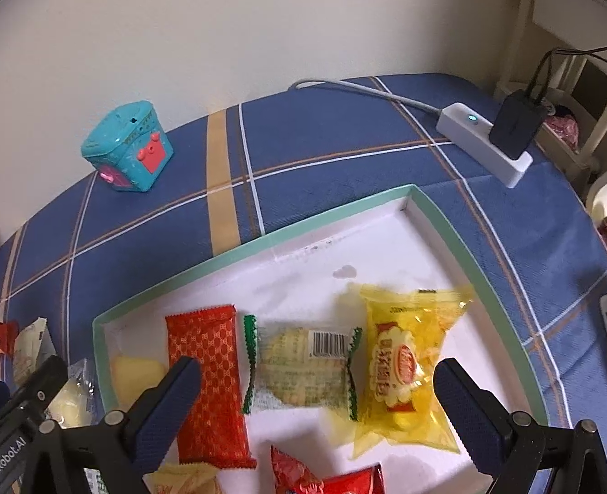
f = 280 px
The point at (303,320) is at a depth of 194 mm.
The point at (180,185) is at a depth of 279 mm.
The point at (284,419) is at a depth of 161 mm.
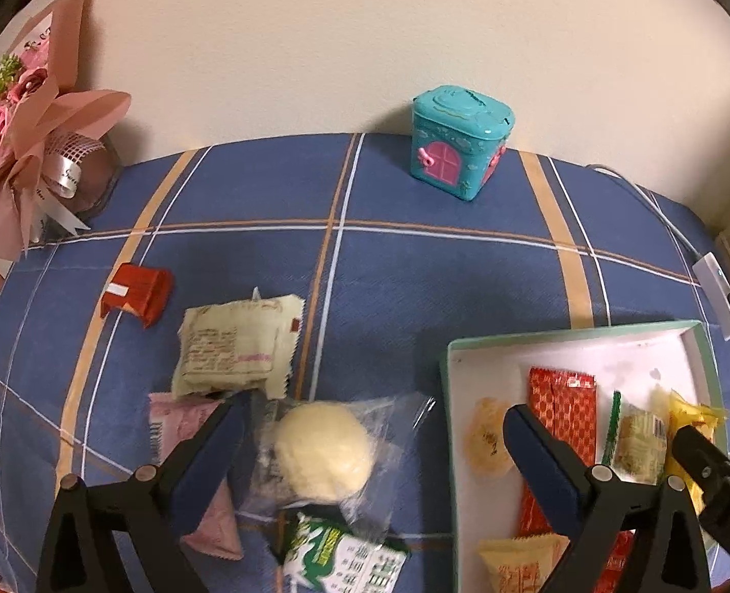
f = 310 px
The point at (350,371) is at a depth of 199 mm.
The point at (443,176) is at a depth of 268 mm.
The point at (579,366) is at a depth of 190 mm.
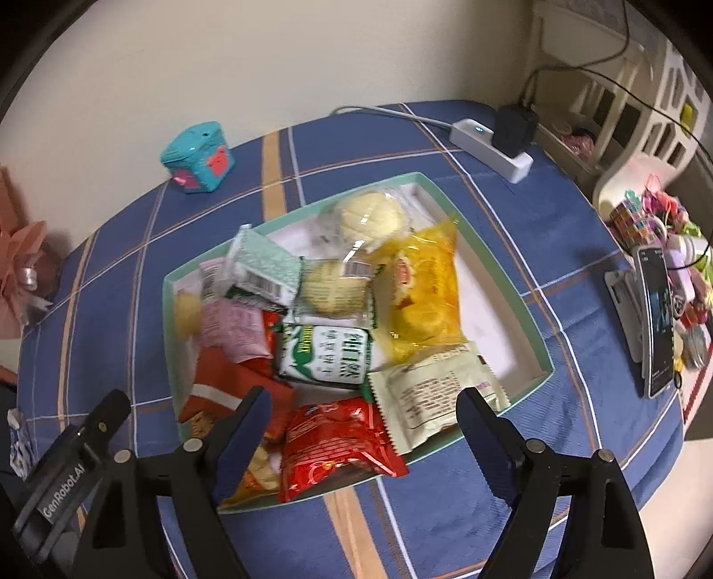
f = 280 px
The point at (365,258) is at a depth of 227 mm.
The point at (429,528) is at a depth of 158 mm.
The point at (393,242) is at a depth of 218 mm.
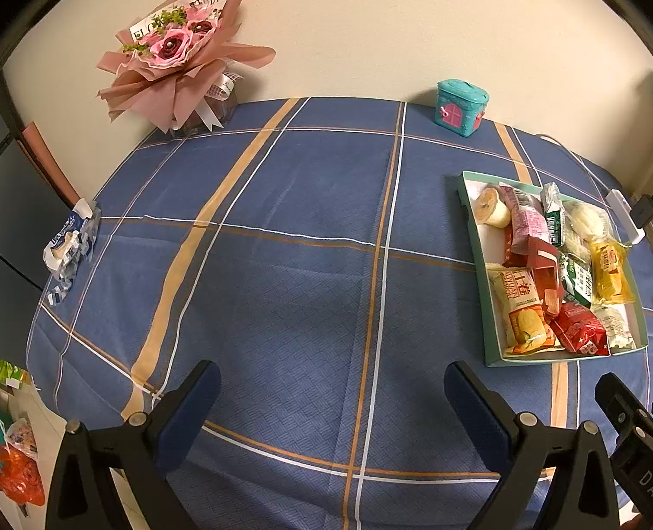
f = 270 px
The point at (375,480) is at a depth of 154 mm.
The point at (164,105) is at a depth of 334 mm.
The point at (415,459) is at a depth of 160 mm.
